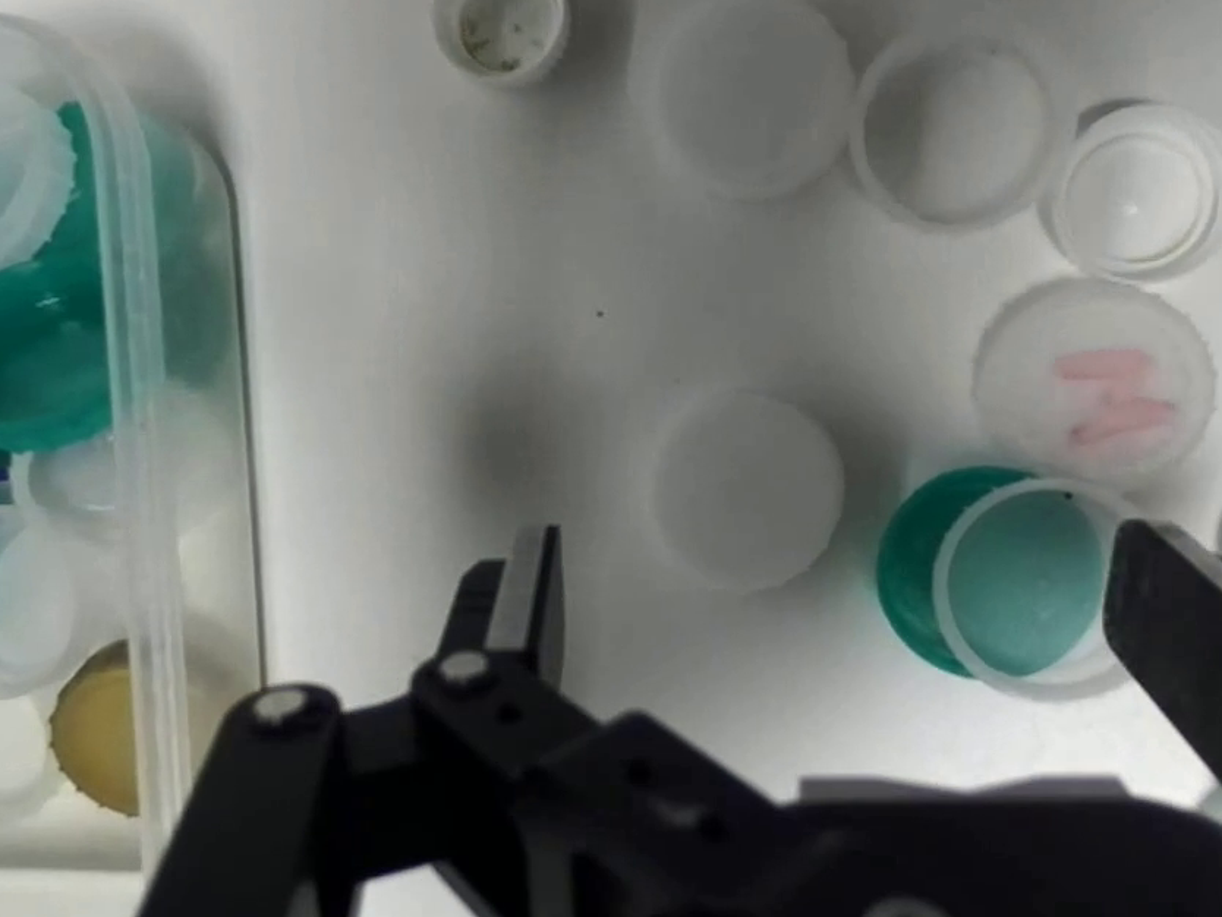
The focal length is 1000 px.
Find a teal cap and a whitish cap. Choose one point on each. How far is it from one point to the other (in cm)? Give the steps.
Teal cap: at (915, 570), depth ~ 19.1 cm
Whitish cap: at (747, 491), depth ~ 19.6 cm
Difference across the image ~ 3.5 cm
Depth difference = 19.6 - 19.1 = 0.5 cm
Straight-line distance = sqrt(difference across the image**2 + depth difference**2) = sqrt(3.5**2 + 0.5**2) = 3.5 cm
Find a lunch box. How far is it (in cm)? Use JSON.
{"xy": [136, 402], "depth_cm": 17.6}
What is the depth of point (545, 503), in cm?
21.1
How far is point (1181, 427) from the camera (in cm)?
18.4
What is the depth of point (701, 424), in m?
0.199
